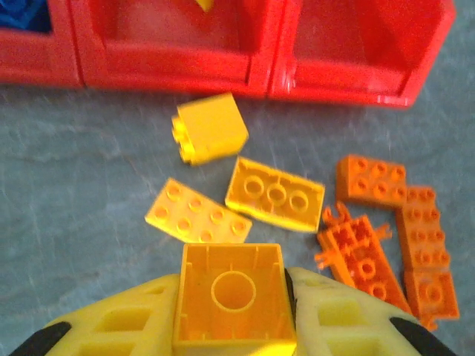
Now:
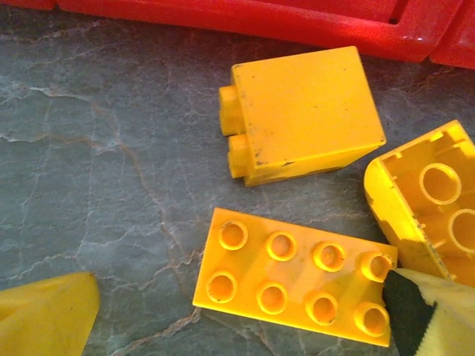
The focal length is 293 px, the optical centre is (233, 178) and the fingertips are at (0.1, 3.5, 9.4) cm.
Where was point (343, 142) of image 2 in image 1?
[230, 136]
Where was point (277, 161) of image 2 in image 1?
[203, 148]
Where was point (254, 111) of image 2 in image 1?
[190, 127]
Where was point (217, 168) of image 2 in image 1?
[175, 159]
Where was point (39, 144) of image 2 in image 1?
[73, 158]
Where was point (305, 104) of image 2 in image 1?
[212, 122]
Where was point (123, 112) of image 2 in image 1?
[119, 136]
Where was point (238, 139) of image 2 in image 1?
[184, 141]
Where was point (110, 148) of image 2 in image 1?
[115, 155]
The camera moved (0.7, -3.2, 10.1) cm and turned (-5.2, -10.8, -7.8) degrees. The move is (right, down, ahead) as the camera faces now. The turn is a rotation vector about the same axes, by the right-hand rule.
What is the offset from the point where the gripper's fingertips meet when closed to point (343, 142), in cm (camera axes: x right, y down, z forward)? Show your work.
Same point in image 1: (230, 136)
Lens distortion: small
Without the rotation = (230, 136) rotated by (5.2, 10.8, 7.8) degrees = (294, 111)
Shift in x = 294 - 343 = -49 px
Pixels from centre = 294 - 233 = 61 px
Depth = (focal length * move right - pixels from centre * move ahead) / shift = (293 * 0.7 - 61 * 10.1) / (-49) = (205.1 - 616.1) / (-49) = -411 / (-49) = 8.4 cm
Right of the camera = (x - centre x) * depth / focal length = (343 - 233) * 8.4 / 293 = 3.2 cm
Down from the camera = (y - centre y) * depth / focal length = (142 - 178) * 8.4 / 293 = -1.0 cm
Offset = (right, down, depth) - fingertips = (3.2, -1.0, 8.4) - (0.1, 3.5, 9.4) = (3.1, -4.5, -1.0) cm
Between the fingers? no
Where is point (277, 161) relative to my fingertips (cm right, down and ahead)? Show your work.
Same point in image 1: (203, 148)
Lens distortion: too large to triangulate
Depth: about 7.9 cm
Right of the camera = (x - centre x) * depth / focal length = (277 - 233) * 7.9 / 293 = 1.2 cm
Down from the camera = (y - centre y) * depth / focal length = (161 - 178) * 7.9 / 293 = -0.5 cm
Offset = (right, down, depth) - fingertips = (1.2, -0.5, 7.9) - (0.1, 3.5, 9.4) = (1.1, -4.0, -1.5) cm
Between the fingers? no
